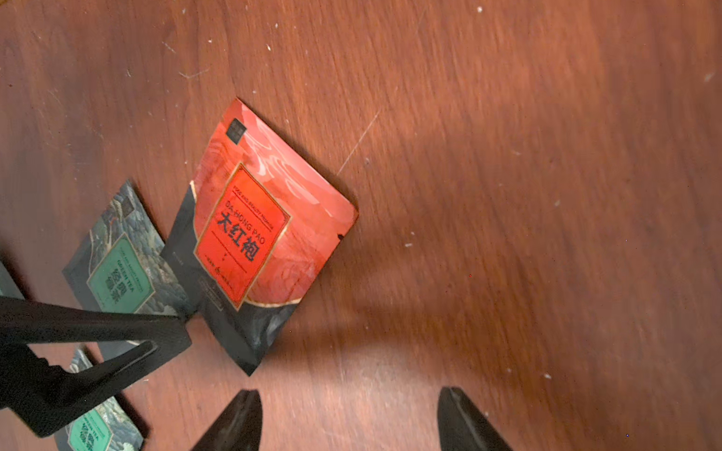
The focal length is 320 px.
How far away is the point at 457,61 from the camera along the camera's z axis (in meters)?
0.10

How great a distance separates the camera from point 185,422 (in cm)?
16.3

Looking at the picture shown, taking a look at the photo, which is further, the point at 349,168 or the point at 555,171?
the point at 349,168

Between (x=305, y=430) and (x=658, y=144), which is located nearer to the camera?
(x=658, y=144)

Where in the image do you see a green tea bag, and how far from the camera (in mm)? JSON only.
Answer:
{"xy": [121, 265], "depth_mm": 171}

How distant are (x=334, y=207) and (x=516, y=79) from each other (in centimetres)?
7.2

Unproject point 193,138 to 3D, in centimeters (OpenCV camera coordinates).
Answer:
(-8.0, -3.9, 14.8)

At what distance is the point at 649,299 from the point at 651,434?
0.04 m

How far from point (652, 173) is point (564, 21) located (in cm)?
4.7

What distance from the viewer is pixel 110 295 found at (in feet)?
0.58

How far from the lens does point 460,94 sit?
10.5 centimetres

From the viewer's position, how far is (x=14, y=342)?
0.11 m

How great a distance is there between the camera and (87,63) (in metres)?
0.17

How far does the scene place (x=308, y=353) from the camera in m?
0.13

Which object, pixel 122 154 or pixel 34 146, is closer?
pixel 122 154

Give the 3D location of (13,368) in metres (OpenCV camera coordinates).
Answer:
(-0.134, 0.052, 0.116)

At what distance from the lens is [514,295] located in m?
0.10

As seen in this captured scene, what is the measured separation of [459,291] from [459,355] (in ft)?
0.07
